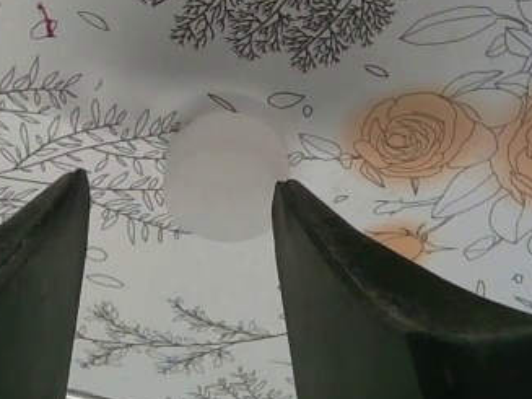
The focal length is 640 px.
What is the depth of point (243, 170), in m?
0.160
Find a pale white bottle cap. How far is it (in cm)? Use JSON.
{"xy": [225, 158], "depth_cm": 16.0}
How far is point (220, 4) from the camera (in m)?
0.143
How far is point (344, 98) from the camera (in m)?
0.154
